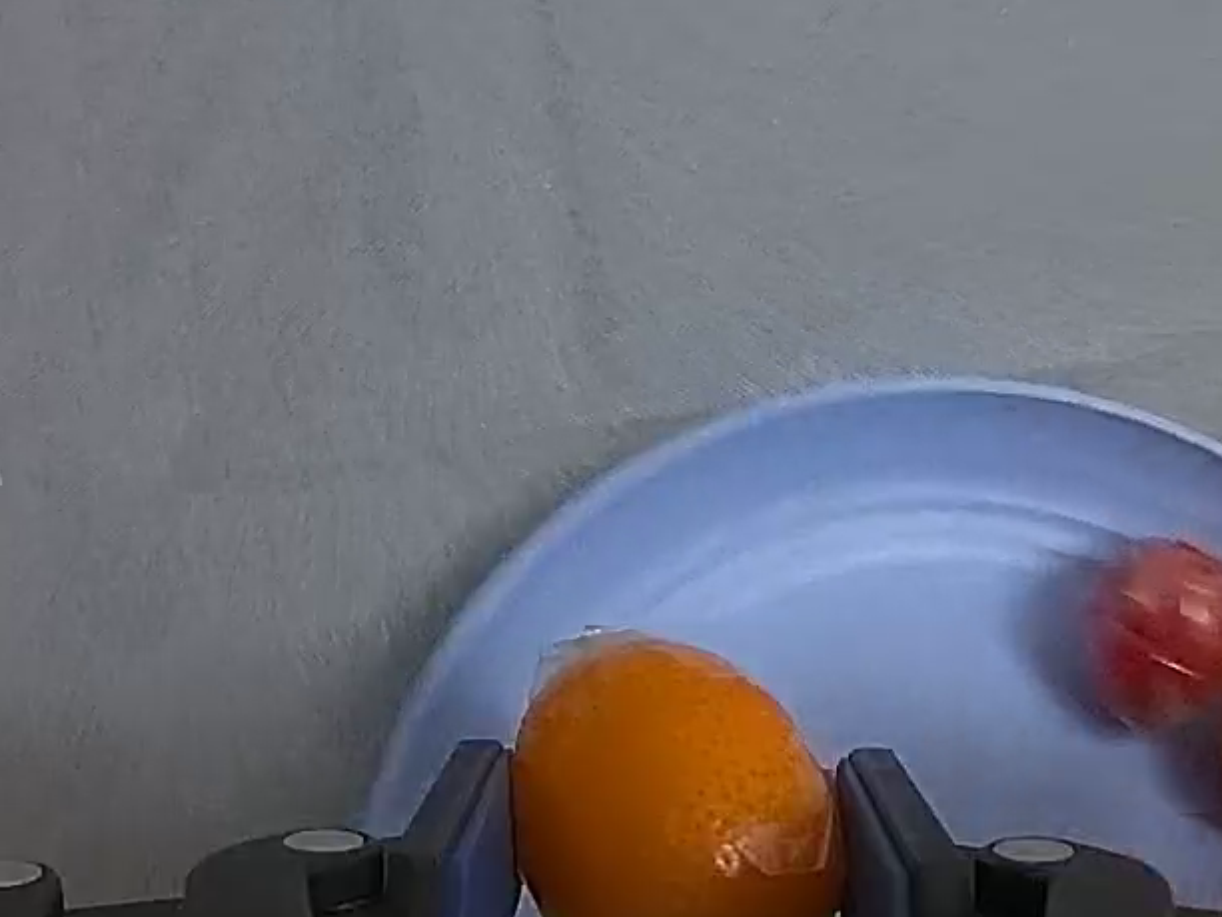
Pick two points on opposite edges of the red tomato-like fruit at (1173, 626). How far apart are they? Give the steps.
Real span ≈ 3.1 cm
Endpoints: (1173, 542), (1173, 722)
Apparent span = 722 - 542 = 180 px
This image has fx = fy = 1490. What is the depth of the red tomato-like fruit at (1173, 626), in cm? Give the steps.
Distance from the camera = focal length · real span / apparent span = 1490 · 3.1 / 180 = 25.7 cm
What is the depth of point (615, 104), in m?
0.327
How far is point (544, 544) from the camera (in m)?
0.235
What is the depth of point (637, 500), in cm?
24.3
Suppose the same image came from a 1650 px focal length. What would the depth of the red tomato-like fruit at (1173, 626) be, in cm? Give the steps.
Distance from the camera = focal length · real span / apparent span = 1650 · 3.1 / 180 = 28.4 cm
